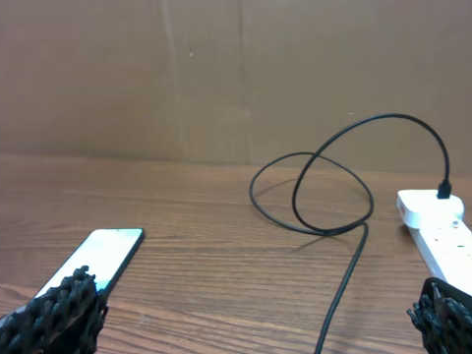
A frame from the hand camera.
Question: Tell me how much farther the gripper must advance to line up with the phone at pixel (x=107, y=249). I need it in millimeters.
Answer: 256mm

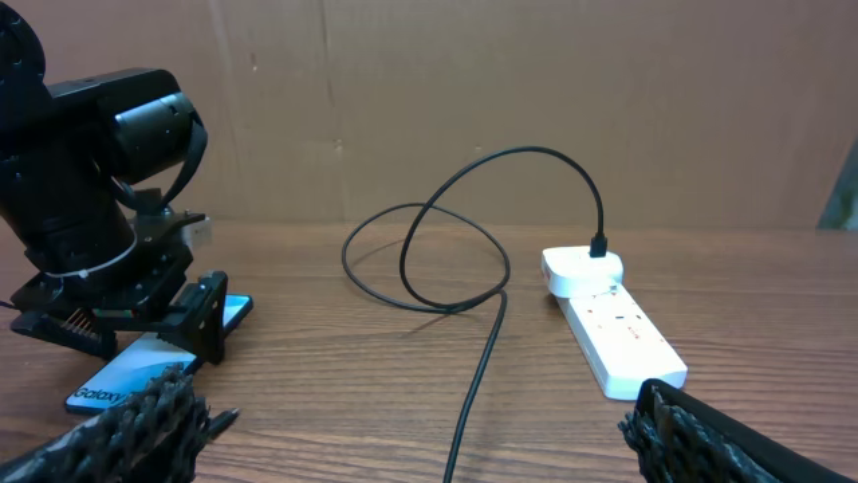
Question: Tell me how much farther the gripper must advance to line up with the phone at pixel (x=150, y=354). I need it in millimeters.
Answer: 225mm

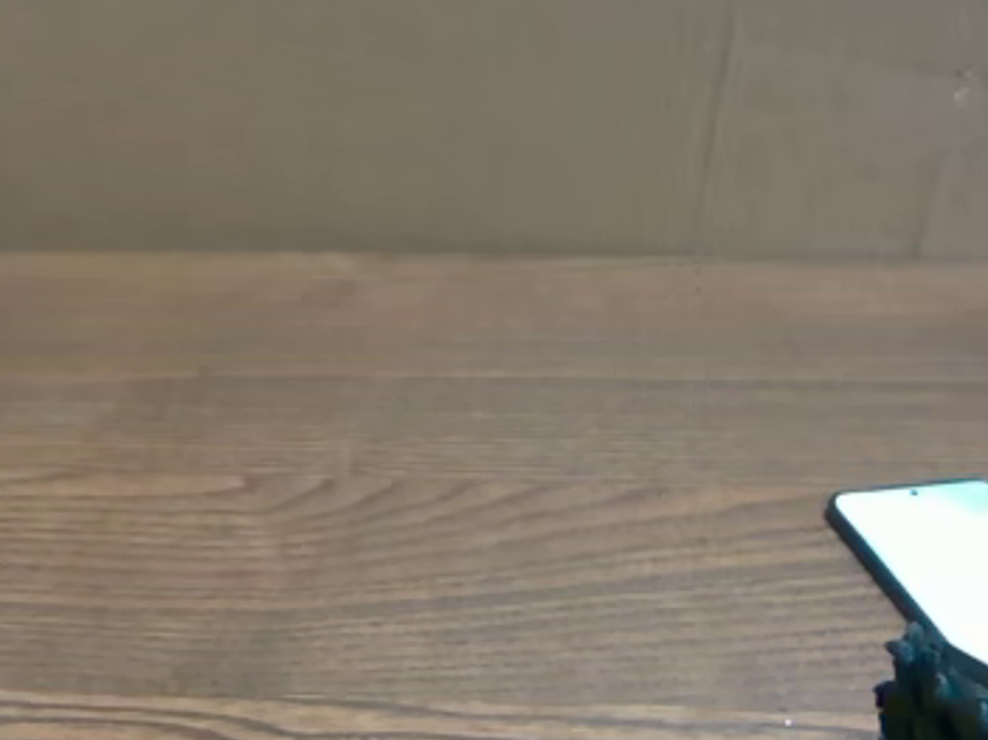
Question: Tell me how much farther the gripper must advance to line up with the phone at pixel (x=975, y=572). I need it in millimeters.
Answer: 198mm

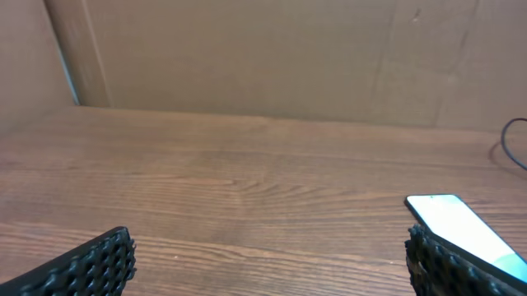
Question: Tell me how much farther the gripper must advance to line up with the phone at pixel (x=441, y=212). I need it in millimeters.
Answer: 202mm

